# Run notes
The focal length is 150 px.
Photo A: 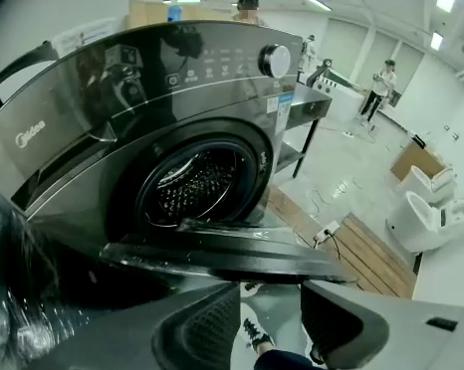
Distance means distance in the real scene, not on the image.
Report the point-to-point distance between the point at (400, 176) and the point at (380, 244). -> 5.3 ft
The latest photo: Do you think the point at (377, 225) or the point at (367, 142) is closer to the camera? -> the point at (377, 225)
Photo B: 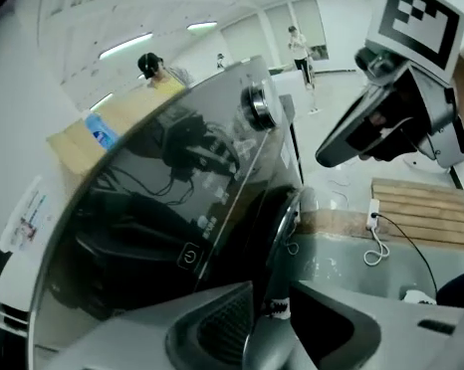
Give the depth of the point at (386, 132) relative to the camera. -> 0.3 ft
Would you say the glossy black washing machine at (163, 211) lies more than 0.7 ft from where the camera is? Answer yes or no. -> no
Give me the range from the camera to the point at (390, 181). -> 2.8 ft
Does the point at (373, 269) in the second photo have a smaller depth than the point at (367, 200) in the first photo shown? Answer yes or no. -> yes
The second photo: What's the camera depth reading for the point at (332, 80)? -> 10.5 ft
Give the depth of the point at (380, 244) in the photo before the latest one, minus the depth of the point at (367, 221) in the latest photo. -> 0.7 ft
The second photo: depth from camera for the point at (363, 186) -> 3.4 ft
